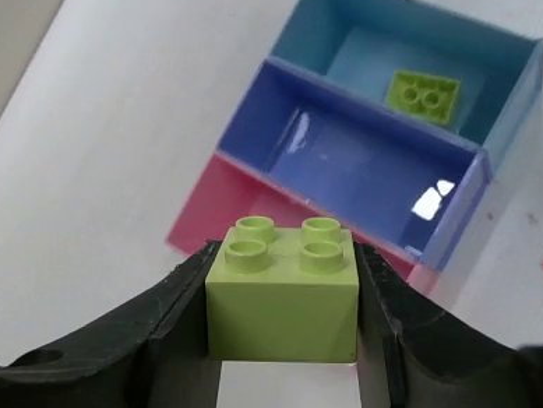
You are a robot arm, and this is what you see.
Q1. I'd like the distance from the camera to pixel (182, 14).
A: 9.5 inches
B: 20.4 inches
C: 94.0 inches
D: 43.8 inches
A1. B

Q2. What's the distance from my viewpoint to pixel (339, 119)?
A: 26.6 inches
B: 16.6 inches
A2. B

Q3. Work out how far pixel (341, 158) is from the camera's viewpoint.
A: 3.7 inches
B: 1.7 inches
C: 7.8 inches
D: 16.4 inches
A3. D

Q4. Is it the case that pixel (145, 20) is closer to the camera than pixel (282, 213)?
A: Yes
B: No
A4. B

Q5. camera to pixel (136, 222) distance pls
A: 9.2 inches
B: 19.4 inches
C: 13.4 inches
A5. B

